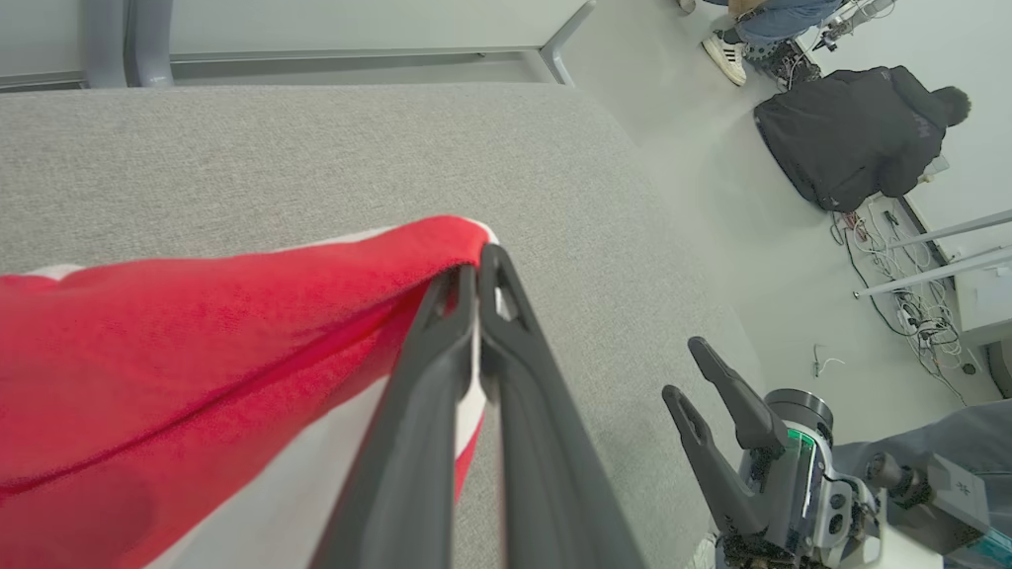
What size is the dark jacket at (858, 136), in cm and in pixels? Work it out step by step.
Real size ≈ 44.9 cm
Edge pixels: (836, 73), (878, 192)
Size in the image = √((878 − 836)² + (192 − 73)²) = 126 px
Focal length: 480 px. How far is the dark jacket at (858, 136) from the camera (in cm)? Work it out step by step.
Distance = focal length × real size ÷ size in the image = 480 × 44.9 ÷ 126 = 171.0 cm
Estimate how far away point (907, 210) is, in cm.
243.0
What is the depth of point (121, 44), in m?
0.510
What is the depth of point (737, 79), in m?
1.946
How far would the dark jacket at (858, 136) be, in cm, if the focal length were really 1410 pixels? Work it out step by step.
Distance = focal length × real size ÷ size in the image = 1410 × 44.9 ÷ 126 = 502.5 cm
